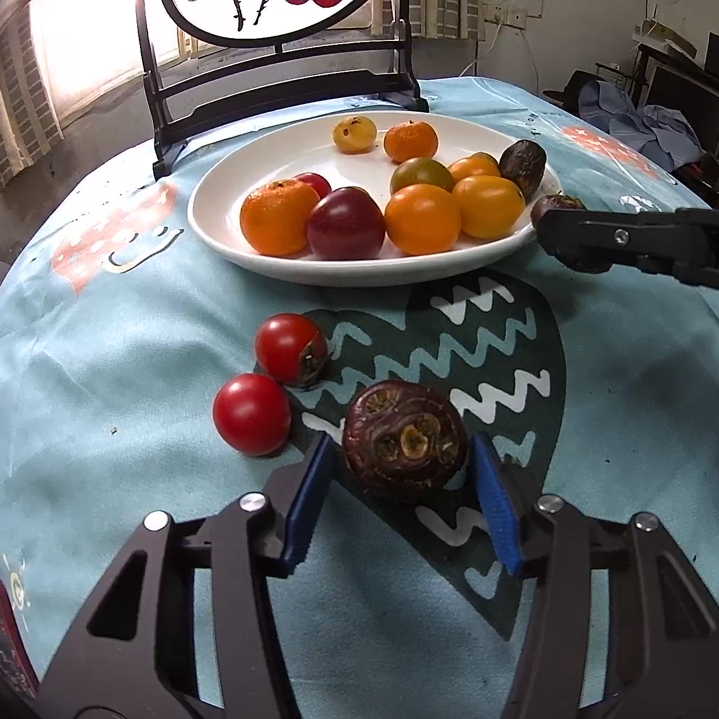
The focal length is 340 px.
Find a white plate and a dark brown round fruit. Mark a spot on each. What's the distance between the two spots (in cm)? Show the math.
White plate: pixel (297, 148), depth ≈ 26.0 cm
Dark brown round fruit: pixel (405, 440), depth ≈ 10.6 cm
Difference in the image plane ≈ 23.3 cm
Depth difference = 26.0 - 10.6 = 15.4 cm
Total distance = √(difference in the image plane² + depth difference²) = √(23.3² + 15.4²) = 27.9 cm
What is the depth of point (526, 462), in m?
0.122
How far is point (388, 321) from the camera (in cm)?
15.8
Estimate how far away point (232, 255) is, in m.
0.138
